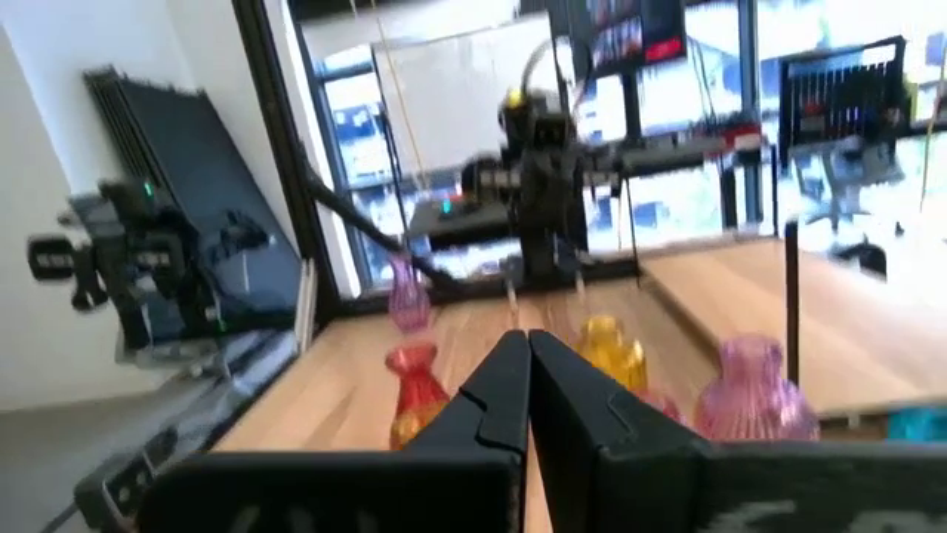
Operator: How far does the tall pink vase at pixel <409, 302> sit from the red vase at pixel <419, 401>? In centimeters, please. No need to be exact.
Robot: Approximately 42 cm.
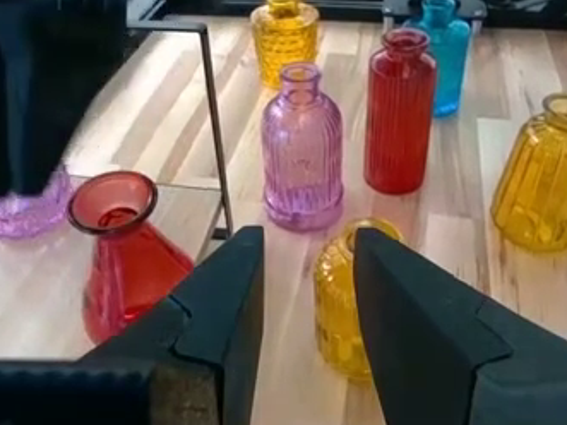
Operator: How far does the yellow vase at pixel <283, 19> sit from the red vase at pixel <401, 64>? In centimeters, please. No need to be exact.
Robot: Approximately 20 cm.
